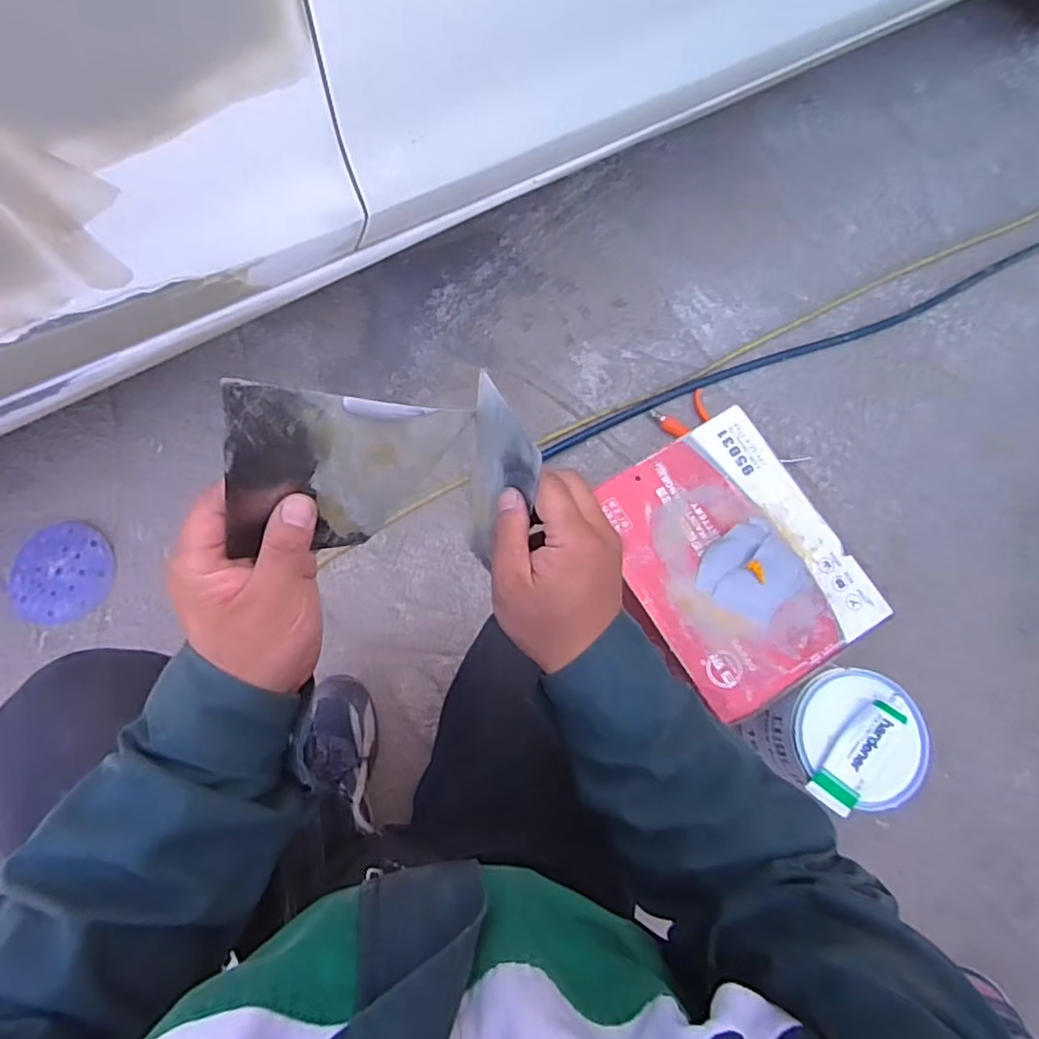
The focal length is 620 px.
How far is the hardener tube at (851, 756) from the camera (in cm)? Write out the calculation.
Edges: (896, 697), (825, 804)
Physical size ≈ 14.4 cm
Size in the image = √((896 - 825)² + (804 - 697)²) = 128 px
Depth = focal length · physical size / size in the image = 620 · 14.4 / 128 = 69.8 cm
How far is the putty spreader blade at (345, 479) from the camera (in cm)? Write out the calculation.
Edges: (223, 420), (470, 420)
Physical size ≈ 14.0 cm
Size in the image = 470 - 223 = 247 px
Depth = focal length · physical size / size in the image = 620 · 14.0 / 247 = 35.1 cm
